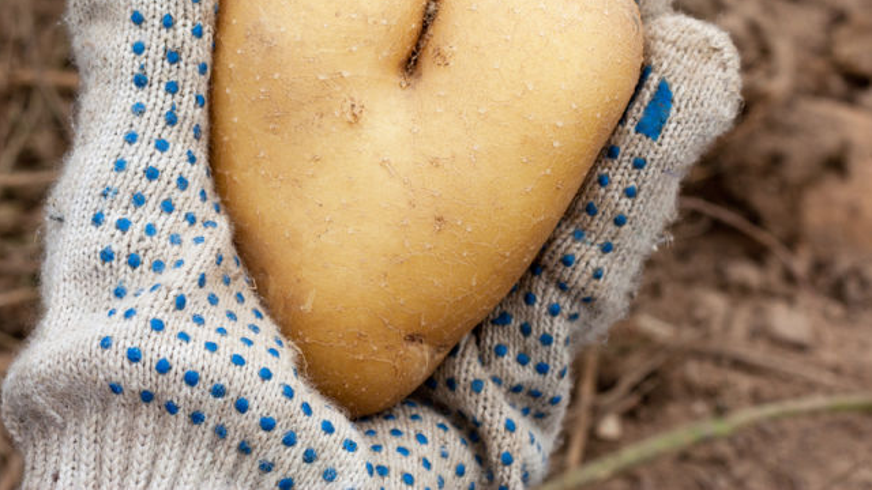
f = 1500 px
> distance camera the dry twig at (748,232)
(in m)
0.429 meters
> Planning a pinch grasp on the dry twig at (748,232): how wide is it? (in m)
0.004 meters
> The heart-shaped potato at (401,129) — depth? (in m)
0.312 meters
